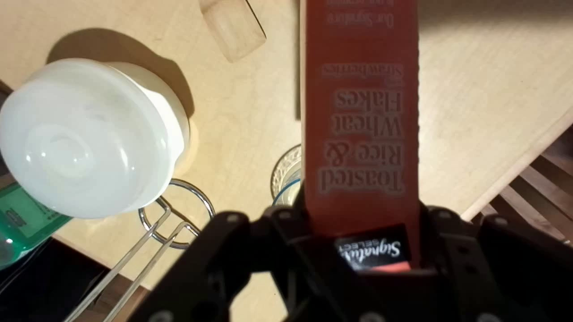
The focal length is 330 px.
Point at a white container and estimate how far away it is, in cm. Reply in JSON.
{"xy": [94, 123], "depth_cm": 36.0}
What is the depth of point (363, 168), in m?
0.126
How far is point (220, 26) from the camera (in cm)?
42.2
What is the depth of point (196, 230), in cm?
56.6
